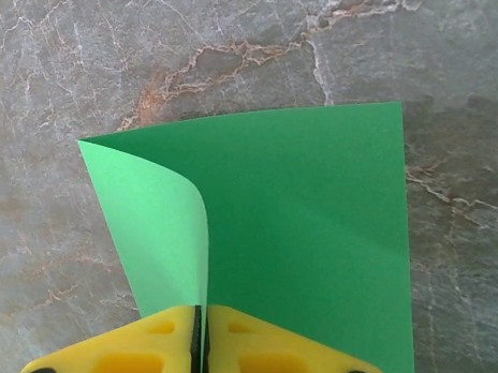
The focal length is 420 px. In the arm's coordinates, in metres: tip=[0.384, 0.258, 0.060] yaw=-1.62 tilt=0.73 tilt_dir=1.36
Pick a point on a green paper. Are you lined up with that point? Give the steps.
Green paper: pixel (301, 185)
Spot straight below the gripper: (282, 261)
Gap right in the image ≈ 0.003 m
Gap up in the image ≈ 0.023 m
Image right, in the arm's axes = (cos(yaw), sin(yaw)) = (cos(-1.62), sin(-1.62)) = (-0.049, -0.999)
Image up, in the arm's axes = (-sin(yaw), cos(yaw)) = (0.999, -0.049)
Move = gap right × image right + gap up × image up = 0.003 × (-0.049, -0.999) + 0.023 × (0.999, -0.049) = (0.023, -0.004) m
New position = tip + move = (0.384, 0.258) + (0.023, -0.004) = (0.407, 0.254) m
Length of the move = √(0.023² + (-0.004)²) = 0.023 m
Lined up (within 0.02 m)? 0.023 ≥ 0.02, so no
